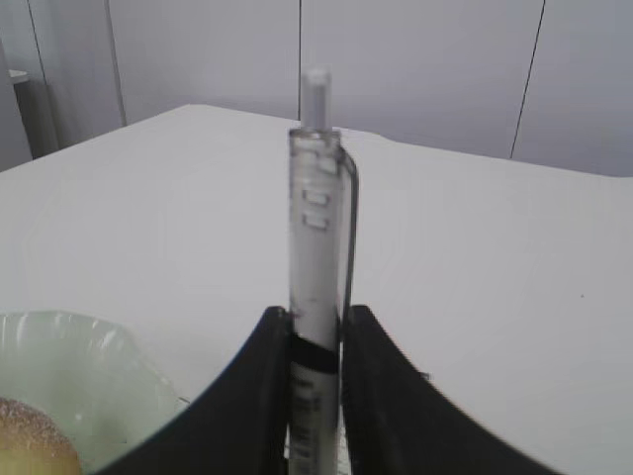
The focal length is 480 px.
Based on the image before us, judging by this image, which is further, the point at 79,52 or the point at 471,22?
the point at 79,52

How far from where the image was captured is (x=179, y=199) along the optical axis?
0.606 m

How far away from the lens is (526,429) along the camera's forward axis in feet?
1.050

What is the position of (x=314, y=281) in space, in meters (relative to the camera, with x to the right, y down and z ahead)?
(-0.001, 0.013, 0.102)

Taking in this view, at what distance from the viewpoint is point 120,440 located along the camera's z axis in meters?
0.284

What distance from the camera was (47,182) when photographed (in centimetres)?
64.7

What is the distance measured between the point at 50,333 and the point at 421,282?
307 millimetres

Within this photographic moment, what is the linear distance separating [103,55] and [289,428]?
1.199 m

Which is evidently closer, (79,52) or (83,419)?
(83,419)

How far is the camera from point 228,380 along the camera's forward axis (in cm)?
8.4

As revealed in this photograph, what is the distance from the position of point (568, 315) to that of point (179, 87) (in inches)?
34.62

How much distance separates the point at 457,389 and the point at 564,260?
8.82 inches

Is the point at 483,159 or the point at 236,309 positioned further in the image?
the point at 483,159

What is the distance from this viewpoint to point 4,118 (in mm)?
1168

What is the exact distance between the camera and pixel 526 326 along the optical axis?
1.339 feet

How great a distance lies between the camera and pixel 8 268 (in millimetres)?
471

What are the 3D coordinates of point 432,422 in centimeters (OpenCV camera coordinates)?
(1.7, 3.0, 7.1)

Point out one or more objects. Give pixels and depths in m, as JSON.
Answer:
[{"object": "white pen", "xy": [318, 248], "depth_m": 0.100}]
